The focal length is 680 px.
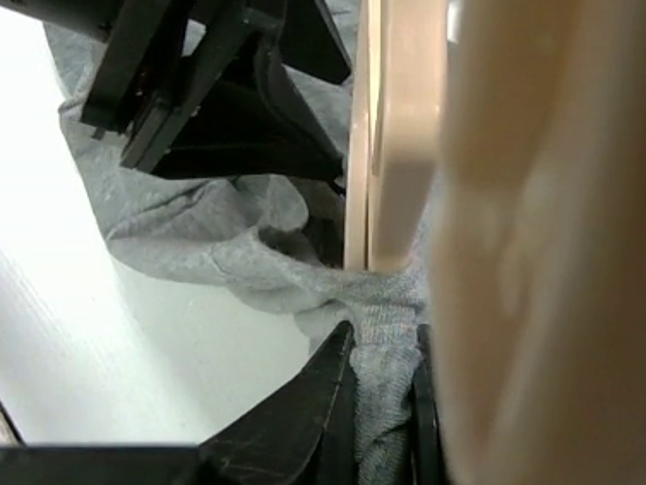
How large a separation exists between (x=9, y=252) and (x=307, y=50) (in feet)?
0.859

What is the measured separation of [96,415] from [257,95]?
0.950 feet

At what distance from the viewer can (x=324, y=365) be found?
0.112 metres

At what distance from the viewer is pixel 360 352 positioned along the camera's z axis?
0.115 meters

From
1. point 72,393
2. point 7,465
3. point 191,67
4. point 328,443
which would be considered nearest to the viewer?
point 7,465

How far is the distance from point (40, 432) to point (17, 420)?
0.015 meters

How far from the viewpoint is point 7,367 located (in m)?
0.437

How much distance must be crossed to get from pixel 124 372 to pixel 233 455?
384 millimetres

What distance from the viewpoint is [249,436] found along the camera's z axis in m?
0.084

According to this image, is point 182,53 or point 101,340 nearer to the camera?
point 182,53

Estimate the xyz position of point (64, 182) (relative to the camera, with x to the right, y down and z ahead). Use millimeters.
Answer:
(-164, -38, 445)

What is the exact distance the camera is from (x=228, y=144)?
24.9 cm

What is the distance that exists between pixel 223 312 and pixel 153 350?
0.050 metres

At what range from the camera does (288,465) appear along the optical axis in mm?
72

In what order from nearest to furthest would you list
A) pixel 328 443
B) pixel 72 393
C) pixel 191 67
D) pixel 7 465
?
pixel 7 465, pixel 328 443, pixel 191 67, pixel 72 393

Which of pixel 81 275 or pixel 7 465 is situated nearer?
pixel 7 465

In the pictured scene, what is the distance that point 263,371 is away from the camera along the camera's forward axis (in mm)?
440

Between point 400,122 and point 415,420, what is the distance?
2.18 inches

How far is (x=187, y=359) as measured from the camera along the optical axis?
1.442 feet

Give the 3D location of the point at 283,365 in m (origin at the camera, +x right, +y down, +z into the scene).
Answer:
(-0.025, 0.080, 0.440)

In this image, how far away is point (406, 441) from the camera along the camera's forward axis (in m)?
0.103

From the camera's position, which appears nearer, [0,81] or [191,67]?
[191,67]

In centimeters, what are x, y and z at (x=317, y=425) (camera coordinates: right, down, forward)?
(-0.1, 2.3, 8.7)
